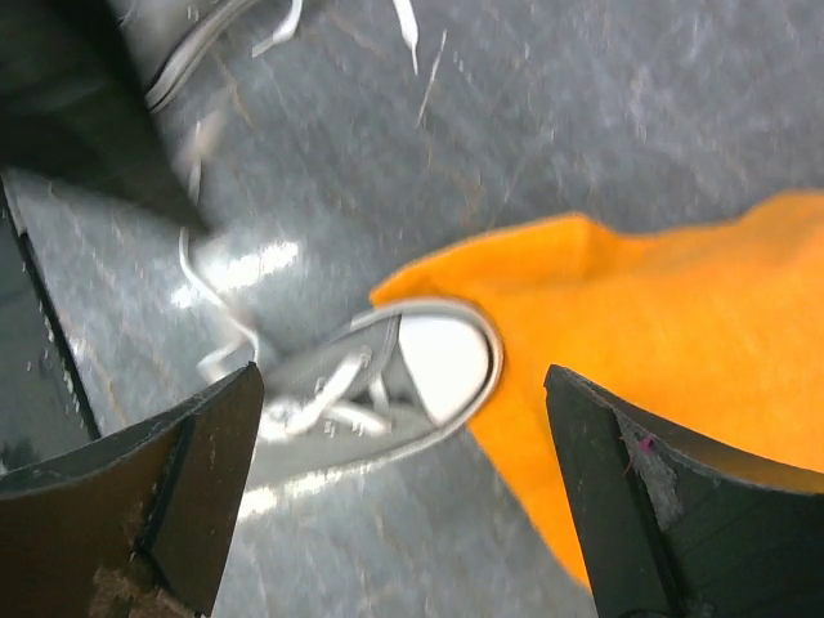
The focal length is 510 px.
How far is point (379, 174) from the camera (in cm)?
34.6
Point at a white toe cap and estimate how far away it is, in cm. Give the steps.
Pixel: (444, 353)
Endpoints: (429, 316), (468, 403)
Apparent size = sqrt((468 - 429)**2 + (403 - 316)**2) = 95 px
True size ~ 5.7 cm
Depth = focal length * true size / apparent size = 510 * 5.7 / 95 = 30.6 cm
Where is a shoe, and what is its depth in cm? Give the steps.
Pixel: (410, 370)
Endpoints: (351, 324), (385, 460)
Apparent size = sqrt((385 - 351)**2 + (460 - 324)**2) = 140 px
True size ~ 8.9 cm
Depth = focal length * true size / apparent size = 510 * 8.9 / 140 = 32.4 cm
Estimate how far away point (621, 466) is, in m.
0.098
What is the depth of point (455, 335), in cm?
29.8
